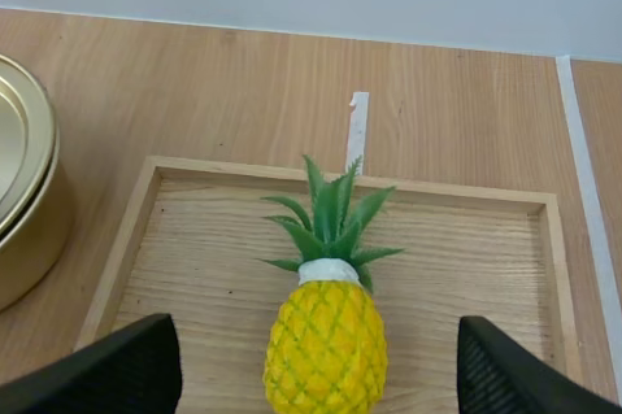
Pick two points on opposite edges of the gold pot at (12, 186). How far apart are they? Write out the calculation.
True size ≈ 13.3 cm
Edge pixels: (14, 61), (14, 301)
Size in pixels = 301 - 61 = 240 px
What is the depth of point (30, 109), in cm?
26.4
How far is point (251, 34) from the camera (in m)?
0.408
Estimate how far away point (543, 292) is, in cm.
29.9
